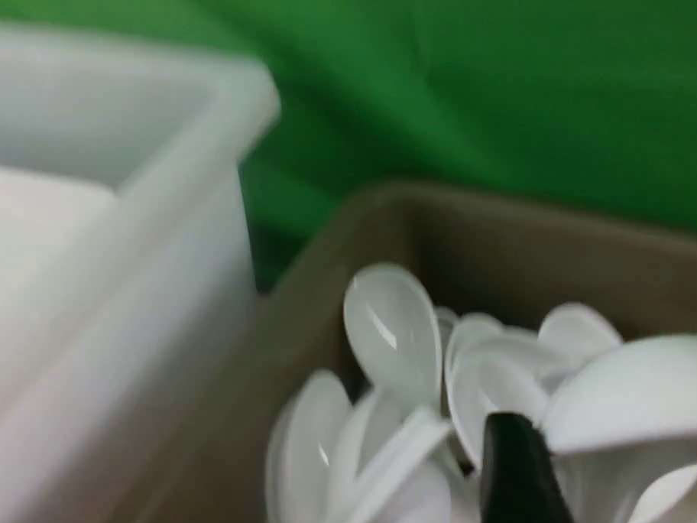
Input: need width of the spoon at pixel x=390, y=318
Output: It measures about 1.2in.
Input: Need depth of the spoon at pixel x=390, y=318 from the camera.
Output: That's 9.8in.
